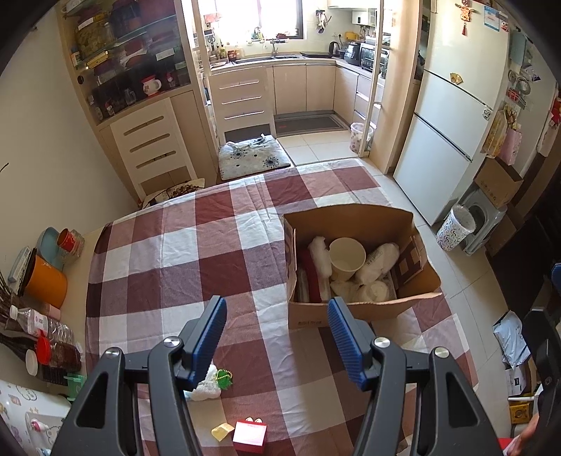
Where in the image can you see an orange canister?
(44, 282)

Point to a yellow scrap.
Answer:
[223,431]

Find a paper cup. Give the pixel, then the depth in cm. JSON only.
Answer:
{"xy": [346, 259], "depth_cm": 38.5}

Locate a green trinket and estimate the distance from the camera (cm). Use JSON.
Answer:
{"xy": [224, 380], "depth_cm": 31.1}

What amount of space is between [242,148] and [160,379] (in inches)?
52.45

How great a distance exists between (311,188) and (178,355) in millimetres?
554

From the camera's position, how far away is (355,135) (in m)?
1.732

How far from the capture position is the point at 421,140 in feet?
3.715

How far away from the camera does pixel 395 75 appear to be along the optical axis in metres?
1.025

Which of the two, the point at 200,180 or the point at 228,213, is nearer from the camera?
the point at 228,213

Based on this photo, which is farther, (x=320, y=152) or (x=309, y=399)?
(x=320, y=152)

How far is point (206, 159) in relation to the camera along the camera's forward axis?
1.171m

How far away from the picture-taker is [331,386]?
0.313m

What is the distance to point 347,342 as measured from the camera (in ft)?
0.271

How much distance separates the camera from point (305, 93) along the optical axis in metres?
2.082

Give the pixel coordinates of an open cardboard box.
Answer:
(354, 312)

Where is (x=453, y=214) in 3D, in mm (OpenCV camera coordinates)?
(1227, -194, 1105)

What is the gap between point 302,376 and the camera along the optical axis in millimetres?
328

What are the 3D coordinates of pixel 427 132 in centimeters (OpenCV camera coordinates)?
(102.3, -73.9, 104.4)

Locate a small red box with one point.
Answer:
(250, 435)

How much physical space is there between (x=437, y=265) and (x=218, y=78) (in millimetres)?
1831

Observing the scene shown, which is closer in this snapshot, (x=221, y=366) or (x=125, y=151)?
(x=221, y=366)

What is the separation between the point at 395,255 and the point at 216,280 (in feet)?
1.185
